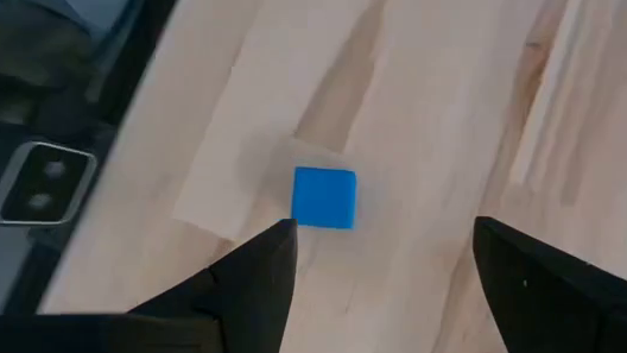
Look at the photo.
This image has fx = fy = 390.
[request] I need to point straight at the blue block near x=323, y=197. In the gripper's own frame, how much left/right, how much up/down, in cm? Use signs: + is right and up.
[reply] (-2.5, -2.9)
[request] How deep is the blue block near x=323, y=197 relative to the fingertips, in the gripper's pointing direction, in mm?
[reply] 85
